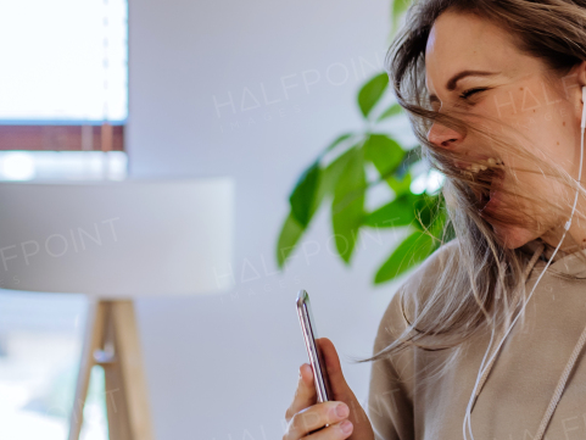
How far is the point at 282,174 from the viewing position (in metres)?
2.59

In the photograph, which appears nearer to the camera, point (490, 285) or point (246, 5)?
point (490, 285)

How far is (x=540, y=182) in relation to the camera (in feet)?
3.23

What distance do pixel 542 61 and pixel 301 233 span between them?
3.19ft

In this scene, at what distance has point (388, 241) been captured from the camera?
8.29 feet

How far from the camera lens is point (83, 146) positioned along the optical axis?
110 inches

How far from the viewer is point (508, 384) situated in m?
1.01

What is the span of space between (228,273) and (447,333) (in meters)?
1.20

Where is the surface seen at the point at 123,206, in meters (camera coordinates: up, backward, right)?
(0.03, -2.11, -0.34)

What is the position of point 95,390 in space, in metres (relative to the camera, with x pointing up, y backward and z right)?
(-0.47, -2.83, -0.53)

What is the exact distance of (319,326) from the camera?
8.32 ft

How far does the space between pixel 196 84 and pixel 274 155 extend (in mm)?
284

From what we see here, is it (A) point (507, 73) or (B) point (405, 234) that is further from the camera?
(B) point (405, 234)

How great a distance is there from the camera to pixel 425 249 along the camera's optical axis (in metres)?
1.75

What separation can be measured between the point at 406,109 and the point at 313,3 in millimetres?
1574

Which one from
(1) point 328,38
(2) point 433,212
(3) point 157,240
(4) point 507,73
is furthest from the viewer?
(1) point 328,38

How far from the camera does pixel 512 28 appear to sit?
3.17 feet

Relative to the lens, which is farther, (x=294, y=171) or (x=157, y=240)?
(x=294, y=171)

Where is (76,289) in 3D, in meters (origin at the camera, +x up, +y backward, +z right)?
(-0.14, -2.14, -0.44)

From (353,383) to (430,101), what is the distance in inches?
56.5

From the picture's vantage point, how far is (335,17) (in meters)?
2.54

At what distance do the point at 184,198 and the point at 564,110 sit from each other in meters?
1.27

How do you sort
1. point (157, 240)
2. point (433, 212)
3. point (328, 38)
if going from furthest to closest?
point (328, 38) → point (157, 240) → point (433, 212)
